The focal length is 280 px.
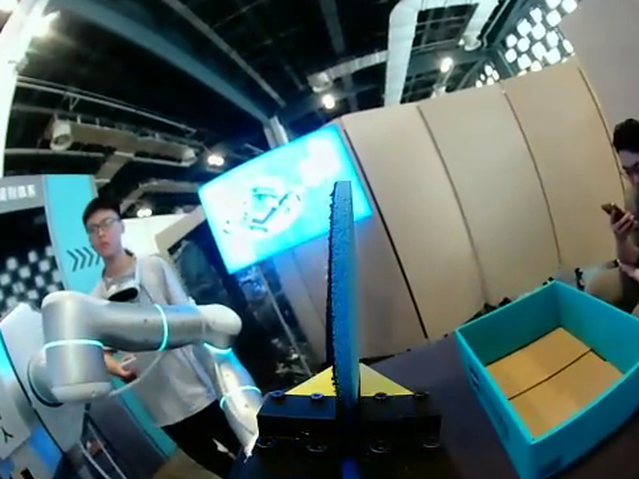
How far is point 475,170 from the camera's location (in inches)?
72.34

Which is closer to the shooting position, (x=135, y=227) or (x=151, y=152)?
(x=135, y=227)

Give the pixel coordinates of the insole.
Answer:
(341,271)

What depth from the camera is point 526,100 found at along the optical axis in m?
1.60

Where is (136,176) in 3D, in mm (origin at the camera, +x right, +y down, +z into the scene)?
(-4065, -1469, 5085)

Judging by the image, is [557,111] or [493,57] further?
[493,57]

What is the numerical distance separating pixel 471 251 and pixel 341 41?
474.5 centimetres

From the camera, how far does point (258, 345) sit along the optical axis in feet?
7.32

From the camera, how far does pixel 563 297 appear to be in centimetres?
45.3

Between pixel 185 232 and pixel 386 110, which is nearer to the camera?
pixel 386 110

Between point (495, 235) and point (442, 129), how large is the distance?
921 mm

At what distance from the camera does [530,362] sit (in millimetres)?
452

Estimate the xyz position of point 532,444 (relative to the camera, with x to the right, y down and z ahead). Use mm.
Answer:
(243, 236, 183)

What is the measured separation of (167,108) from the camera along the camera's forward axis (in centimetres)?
408.7

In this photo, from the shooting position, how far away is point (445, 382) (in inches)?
22.27

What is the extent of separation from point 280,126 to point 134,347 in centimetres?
627.9

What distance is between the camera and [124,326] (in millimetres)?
426

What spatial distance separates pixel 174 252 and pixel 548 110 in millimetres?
3553
